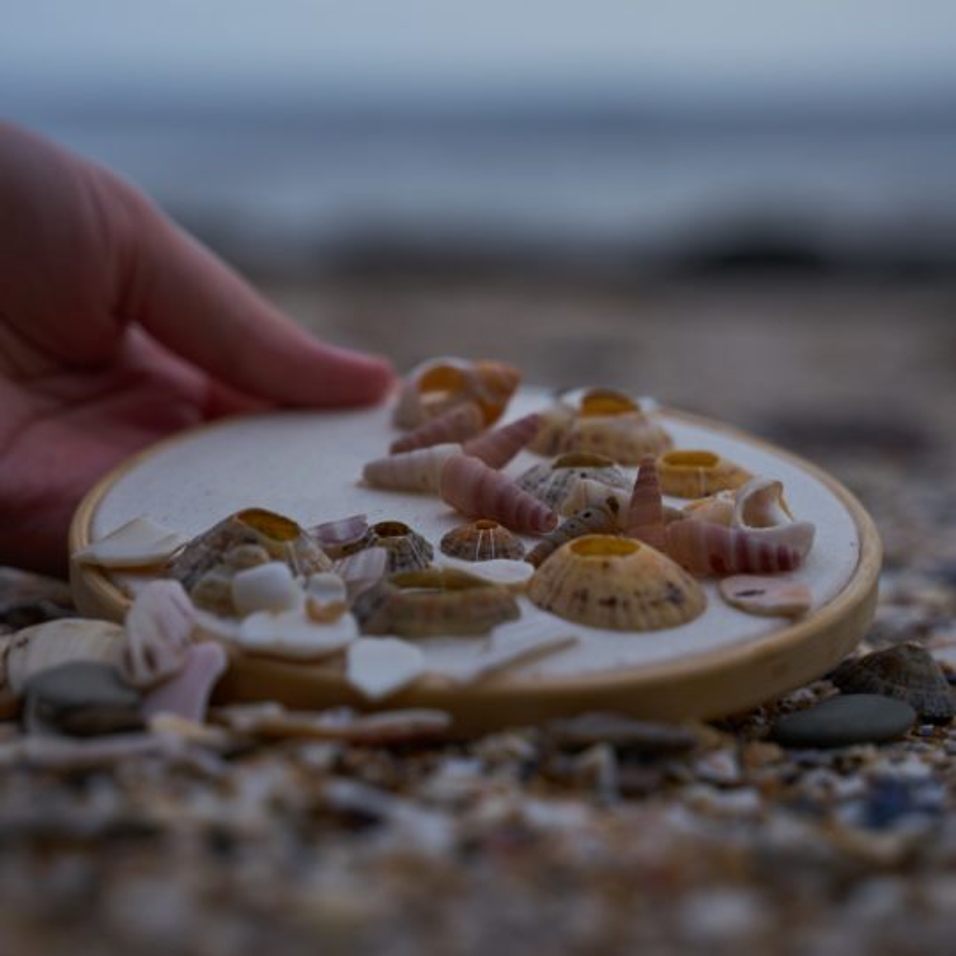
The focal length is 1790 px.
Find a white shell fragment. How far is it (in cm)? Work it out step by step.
Location: (294, 634)
Endpoints: (236, 636), (356, 636)
Span in the image = 356 - 236 = 120 px
Physical span ≈ 2.3 cm
Depth = focal length · physical span / span in the image = 1790 · 2.3 / 120 = 34.3 cm
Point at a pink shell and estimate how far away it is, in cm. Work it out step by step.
Location: (737, 547)
Endpoints: (668, 546), (809, 547)
Span in the image = √((809 - 668)² + (547 - 546)²) = 141 px
Physical span ≈ 3.0 cm
Depth = focal length · physical span / span in the image = 1790 · 3.0 / 141 = 38.1 cm
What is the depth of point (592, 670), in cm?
34.3
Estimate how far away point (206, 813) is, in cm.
30.5
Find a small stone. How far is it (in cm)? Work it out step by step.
Location: (847, 723)
Endpoints: (774, 732), (914, 714)
Span in the image = √((914 - 774)² + (732 - 714)²) = 141 px
Physical span ≈ 2.9 cm
Depth = focal length · physical span / span in the image = 1790 · 2.9 / 141 = 36.8 cm
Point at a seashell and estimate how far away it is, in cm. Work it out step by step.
Location: (616, 585)
Endpoints: (535, 574), (705, 597)
Span in the image = √((705 - 535)² + (597 - 574)²) = 172 px
Physical span ≈ 3.5 cm
Depth = focal length · physical span / span in the image = 1790 · 3.5 / 172 = 36.4 cm
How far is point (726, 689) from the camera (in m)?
0.349
